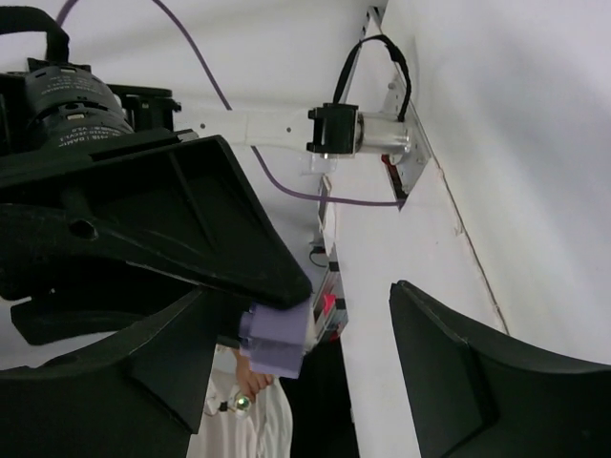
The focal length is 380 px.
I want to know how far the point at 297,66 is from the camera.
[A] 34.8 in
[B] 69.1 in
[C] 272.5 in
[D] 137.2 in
[A] 34.8 in

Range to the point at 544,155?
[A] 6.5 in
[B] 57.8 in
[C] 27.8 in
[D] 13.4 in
[D] 13.4 in

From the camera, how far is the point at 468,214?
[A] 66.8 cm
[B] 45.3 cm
[B] 45.3 cm

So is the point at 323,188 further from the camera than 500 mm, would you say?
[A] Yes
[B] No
[A] Yes

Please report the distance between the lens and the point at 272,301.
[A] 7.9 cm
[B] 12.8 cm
[B] 12.8 cm

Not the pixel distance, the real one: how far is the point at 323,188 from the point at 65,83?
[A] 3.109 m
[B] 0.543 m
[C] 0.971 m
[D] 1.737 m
[C] 0.971 m

